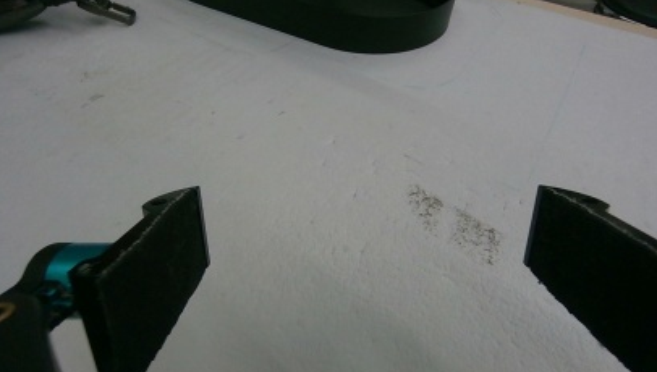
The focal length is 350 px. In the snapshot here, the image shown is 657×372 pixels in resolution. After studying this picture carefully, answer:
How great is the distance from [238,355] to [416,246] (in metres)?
0.089

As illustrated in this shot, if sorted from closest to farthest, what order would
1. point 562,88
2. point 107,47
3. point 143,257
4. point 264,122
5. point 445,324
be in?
point 143,257 → point 445,324 → point 264,122 → point 562,88 → point 107,47

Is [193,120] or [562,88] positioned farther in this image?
[562,88]

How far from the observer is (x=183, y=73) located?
10.05 inches

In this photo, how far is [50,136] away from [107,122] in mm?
31

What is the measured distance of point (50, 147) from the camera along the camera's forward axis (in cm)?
20.3

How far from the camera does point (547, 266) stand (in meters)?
0.088

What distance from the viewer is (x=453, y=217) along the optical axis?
176 millimetres

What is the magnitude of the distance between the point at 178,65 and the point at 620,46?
0.361 m

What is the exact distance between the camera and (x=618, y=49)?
0.291m

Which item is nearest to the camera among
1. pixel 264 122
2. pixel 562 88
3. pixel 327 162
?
pixel 327 162

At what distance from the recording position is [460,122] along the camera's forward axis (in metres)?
0.225

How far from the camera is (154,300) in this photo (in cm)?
7.0

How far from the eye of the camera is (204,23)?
30.8 cm

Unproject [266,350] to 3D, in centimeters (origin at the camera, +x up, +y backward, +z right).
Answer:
(-6.3, -13.3, -2.4)

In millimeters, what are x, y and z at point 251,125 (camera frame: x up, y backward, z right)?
(38, -219, -48)

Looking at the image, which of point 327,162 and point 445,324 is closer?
point 445,324

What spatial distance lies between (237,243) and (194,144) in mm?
76

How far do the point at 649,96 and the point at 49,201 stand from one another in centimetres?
38.4

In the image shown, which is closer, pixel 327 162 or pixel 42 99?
pixel 327 162

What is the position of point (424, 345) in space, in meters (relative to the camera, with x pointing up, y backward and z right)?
(-0.062, -0.135, 0.037)

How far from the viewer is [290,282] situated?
0.152 metres

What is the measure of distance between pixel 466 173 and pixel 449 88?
0.274 ft
